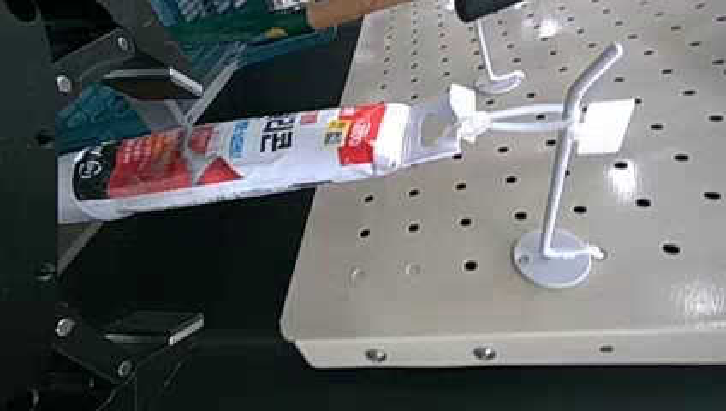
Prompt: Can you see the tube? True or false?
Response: true

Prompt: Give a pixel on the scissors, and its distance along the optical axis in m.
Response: I'd need a view that shows the scissors, and this one doesn't.

